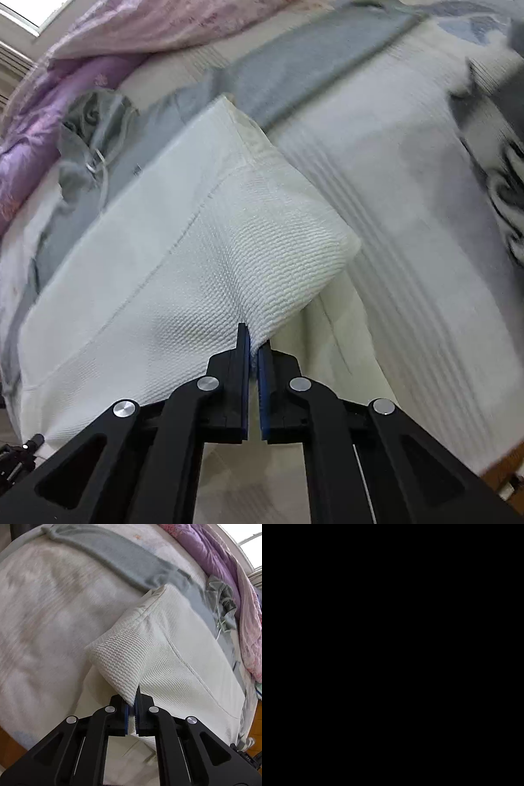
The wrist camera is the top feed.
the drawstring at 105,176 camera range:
0.374 meters
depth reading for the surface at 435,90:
0.215 meters
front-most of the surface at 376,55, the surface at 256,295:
the surface at 256,295
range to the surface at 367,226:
0.220 meters
